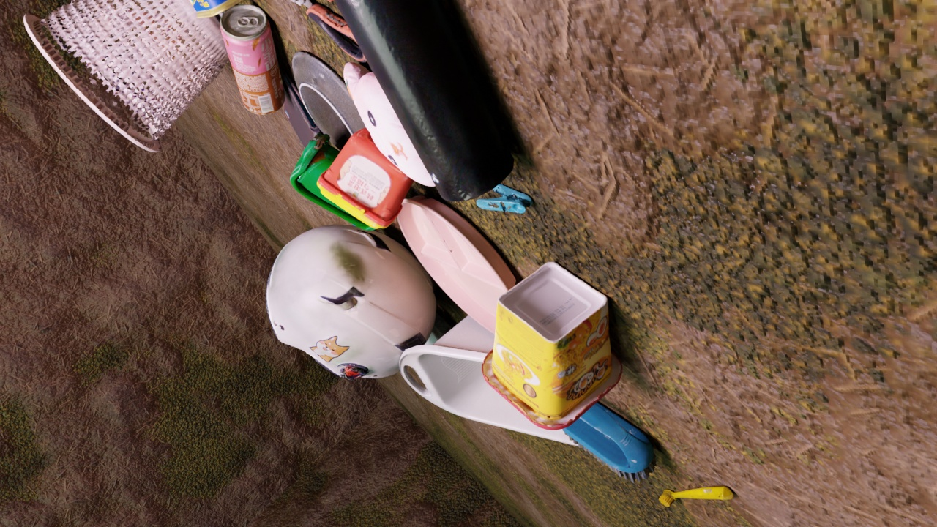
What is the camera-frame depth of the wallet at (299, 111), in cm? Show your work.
Edge pixels: (282, 76), (315, 135)
Physical size across the line of sight ≈ 9.7 cm
Size in the image = √((315 − 282)² + (135 − 76)²) = 68 px
Focal length ≈ 670 px
Depth = focal length × physical size / size in the image = 670 × 9.7 / 68 = 95.6 cm
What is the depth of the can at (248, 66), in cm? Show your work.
Edge pixels: (238, 4), (267, 113)
Physical size across the line of sight ≈ 14.5 cm
Size in the image = √((267 − 238)² + (113 − 4)²) = 113 px
Depth = focal length × physical size / size in the image = 670 × 14.5 / 113 = 86.0 cm
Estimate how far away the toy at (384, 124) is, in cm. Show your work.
Edge pixels: (349, 62), (416, 182)
Physical size across the line of sight ≈ 13.3 cm
Size in the image = √((416 − 349)² + (182 − 62)²) = 137 px
Depth = focal length × physical size / size in the image = 670 × 13.3 / 137 = 65.0 cm
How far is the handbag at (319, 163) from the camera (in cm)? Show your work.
Edge pixels: (319, 132), (363, 229)
Physical size across the line of sight ≈ 13.3 cm
Size in the image = √((363 − 319)² + (229 − 132)²) = 107 px
Depth = focal length × physical size / size in the image = 670 × 13.3 / 107 = 83.3 cm
